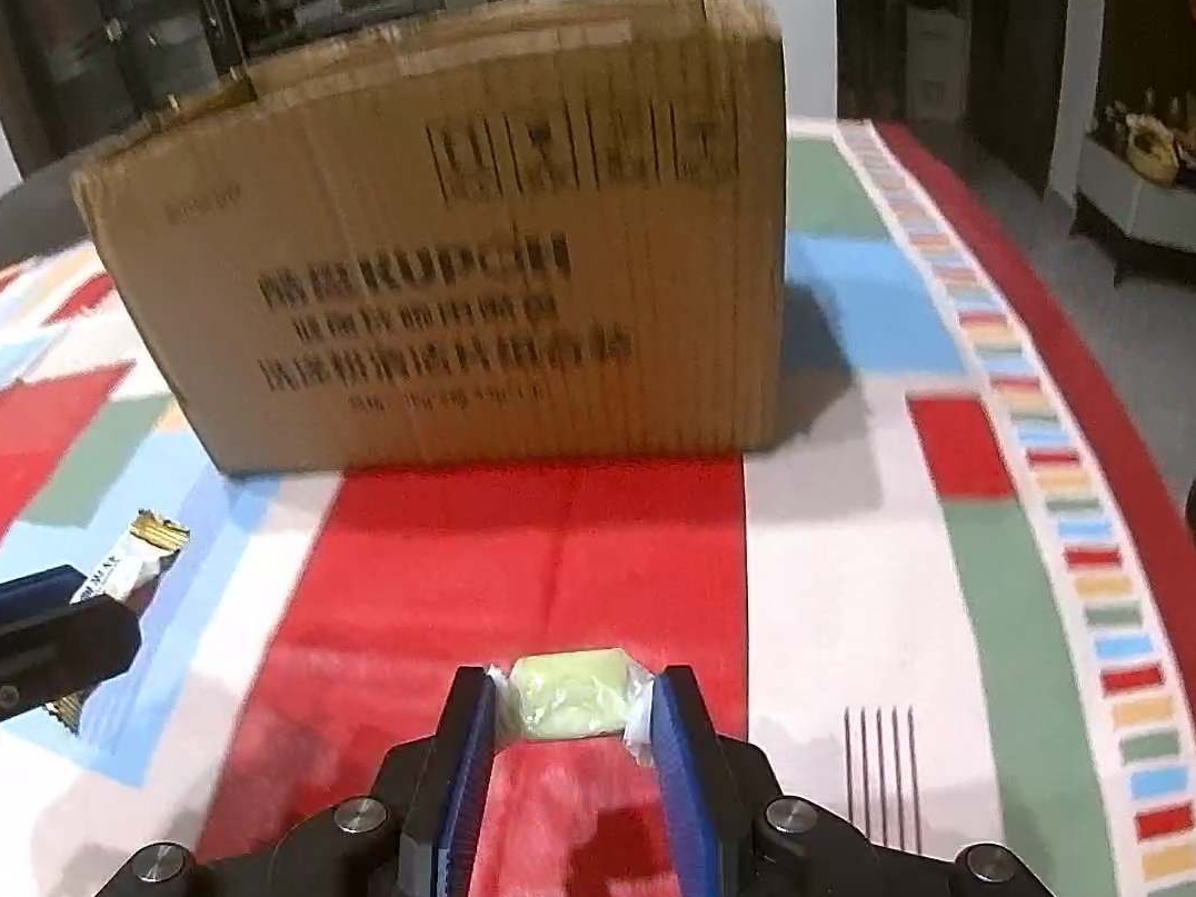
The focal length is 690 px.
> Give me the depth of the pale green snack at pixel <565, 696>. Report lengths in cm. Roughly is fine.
About 12 cm from the camera.
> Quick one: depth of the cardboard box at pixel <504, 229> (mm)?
I'd estimate 182 mm.
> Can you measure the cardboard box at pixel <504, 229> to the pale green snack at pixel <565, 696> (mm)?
About 129 mm apart.
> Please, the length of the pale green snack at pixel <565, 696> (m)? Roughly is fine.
About 0.02 m.
